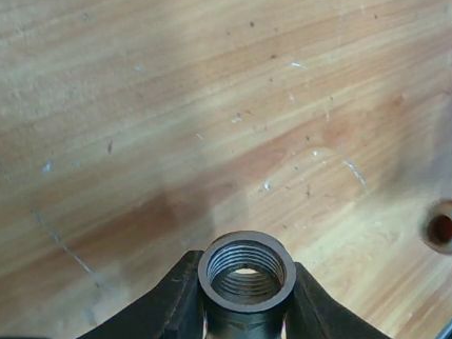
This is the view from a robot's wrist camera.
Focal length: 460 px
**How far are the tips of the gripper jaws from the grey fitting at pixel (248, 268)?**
0.5 inches

